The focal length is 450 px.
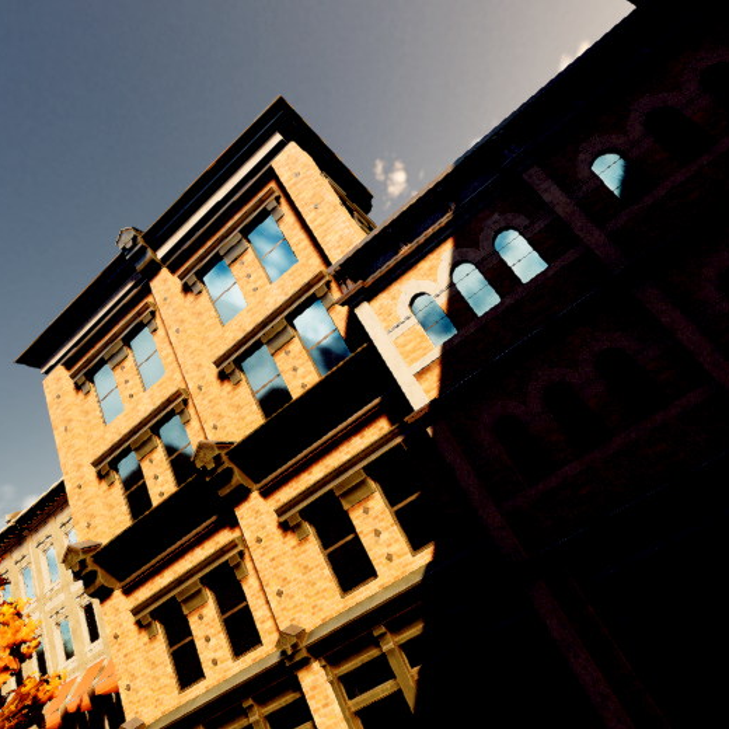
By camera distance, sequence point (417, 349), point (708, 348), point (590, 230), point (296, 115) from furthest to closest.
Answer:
point (296, 115) > point (417, 349) > point (590, 230) > point (708, 348)

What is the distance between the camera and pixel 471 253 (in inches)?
326

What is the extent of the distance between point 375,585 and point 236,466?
392cm

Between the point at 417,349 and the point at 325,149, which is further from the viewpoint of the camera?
the point at 325,149

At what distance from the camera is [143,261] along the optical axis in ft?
41.8

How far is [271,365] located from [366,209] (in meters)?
7.72

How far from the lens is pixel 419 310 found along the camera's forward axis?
880 centimetres

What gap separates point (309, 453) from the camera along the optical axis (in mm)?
9929

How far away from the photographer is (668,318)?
667 centimetres

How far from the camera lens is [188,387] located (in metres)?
11.9

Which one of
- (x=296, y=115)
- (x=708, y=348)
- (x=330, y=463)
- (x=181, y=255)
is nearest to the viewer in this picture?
(x=708, y=348)

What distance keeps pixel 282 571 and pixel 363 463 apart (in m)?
2.91

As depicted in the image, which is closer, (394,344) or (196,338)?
(394,344)

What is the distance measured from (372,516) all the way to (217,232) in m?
8.59

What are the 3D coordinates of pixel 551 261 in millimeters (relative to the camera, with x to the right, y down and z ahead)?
(3235, -1796, 7657)

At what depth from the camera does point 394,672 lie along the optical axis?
851 cm

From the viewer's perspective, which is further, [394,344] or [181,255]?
[181,255]

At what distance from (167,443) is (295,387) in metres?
4.25

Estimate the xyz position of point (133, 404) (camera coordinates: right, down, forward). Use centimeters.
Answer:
(-649, 109, 1272)

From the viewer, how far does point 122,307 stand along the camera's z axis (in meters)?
13.4

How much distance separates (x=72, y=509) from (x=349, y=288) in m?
10.4

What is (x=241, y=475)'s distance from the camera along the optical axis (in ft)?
33.8

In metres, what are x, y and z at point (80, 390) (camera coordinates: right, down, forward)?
(-8.73, 0.77, 13.89)
